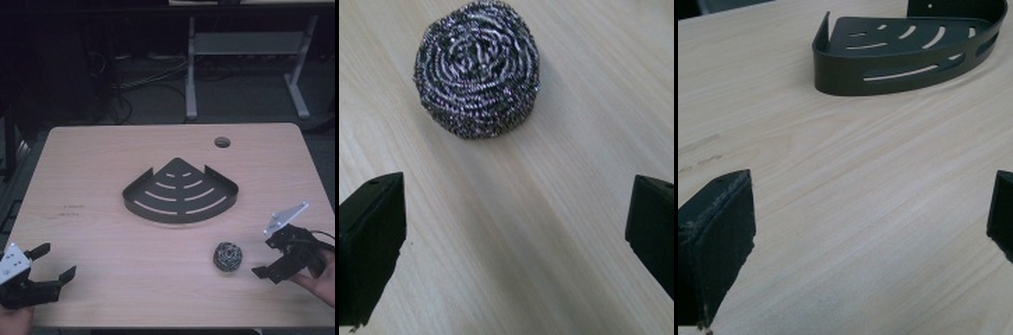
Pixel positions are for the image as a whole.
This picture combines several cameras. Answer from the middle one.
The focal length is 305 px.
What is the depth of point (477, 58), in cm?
12.7
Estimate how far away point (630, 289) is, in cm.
14.0
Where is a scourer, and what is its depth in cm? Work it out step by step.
Position in the image: (479, 66)
Opposite edges: (422, 100), (535, 43)
Size in pixels = √((535 - 422)² + (100 - 43)²) = 127 px
Real size ≈ 5.5 cm
Depth = focal length × real size / size in pixels = 305 × 5.5 / 127 = 13.2 cm
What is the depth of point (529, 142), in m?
0.157
